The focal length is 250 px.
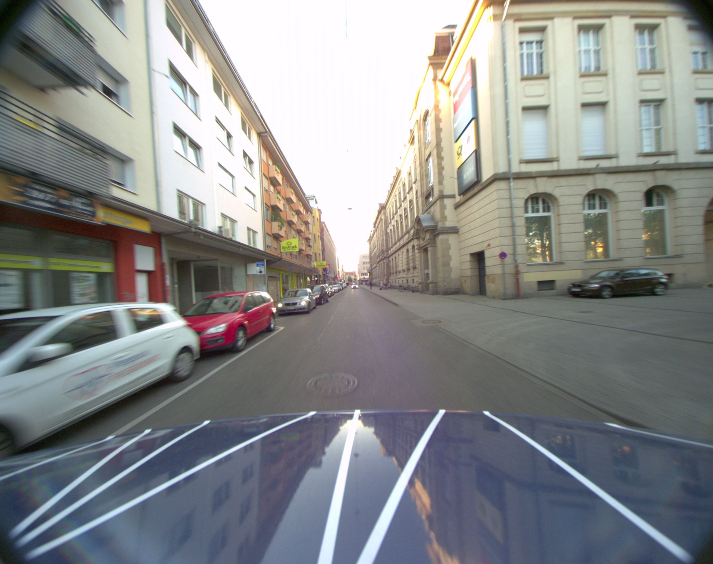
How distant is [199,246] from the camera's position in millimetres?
12770

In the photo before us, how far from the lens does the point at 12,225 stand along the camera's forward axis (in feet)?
18.6

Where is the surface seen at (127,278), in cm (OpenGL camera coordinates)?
(-784, 23, -851)

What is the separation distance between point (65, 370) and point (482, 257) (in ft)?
64.3

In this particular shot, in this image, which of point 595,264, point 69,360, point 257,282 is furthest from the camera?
point 257,282

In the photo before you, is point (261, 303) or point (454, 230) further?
point (454, 230)

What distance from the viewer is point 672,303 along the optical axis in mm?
10569

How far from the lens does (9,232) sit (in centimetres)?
574

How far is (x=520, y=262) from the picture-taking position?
47.3ft

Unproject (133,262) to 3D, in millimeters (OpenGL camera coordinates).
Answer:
(-7902, 787, -8812)

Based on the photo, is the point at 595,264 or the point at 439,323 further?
the point at 595,264

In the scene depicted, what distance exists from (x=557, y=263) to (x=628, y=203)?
5.17m

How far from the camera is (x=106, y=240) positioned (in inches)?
309

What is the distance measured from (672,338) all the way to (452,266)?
14.6 metres

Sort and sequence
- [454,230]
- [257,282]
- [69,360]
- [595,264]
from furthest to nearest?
1. [257,282]
2. [454,230]
3. [595,264]
4. [69,360]

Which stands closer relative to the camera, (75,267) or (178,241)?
(75,267)

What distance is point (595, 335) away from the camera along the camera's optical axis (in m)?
6.46

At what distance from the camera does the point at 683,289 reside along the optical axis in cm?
1450

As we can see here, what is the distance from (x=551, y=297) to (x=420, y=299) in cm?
802

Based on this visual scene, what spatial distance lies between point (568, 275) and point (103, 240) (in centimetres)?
2109

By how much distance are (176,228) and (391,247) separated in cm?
4174

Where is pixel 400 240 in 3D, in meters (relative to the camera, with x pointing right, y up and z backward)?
(6.81, 7.05, -39.79)

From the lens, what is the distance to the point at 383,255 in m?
56.8
